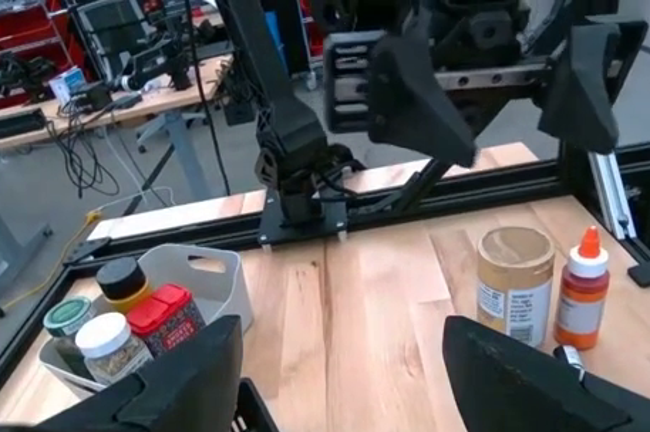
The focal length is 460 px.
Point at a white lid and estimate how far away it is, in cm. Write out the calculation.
Location: (103, 334)
Edges: (79, 347), (127, 323)
Size in the image = √((127 - 79)² + (347 - 323)²) = 54 px
Physical size ≈ 4.3 cm
Distance from the camera = focal length × physical size / size in the image = 460 × 4.3 / 54 = 36.6 cm
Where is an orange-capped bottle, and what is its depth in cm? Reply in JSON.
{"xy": [582, 286], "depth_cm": 37.1}
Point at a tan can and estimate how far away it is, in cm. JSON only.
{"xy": [514, 247], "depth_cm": 37.6}
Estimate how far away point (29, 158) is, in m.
4.237
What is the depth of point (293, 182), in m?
0.617
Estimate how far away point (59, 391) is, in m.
0.511
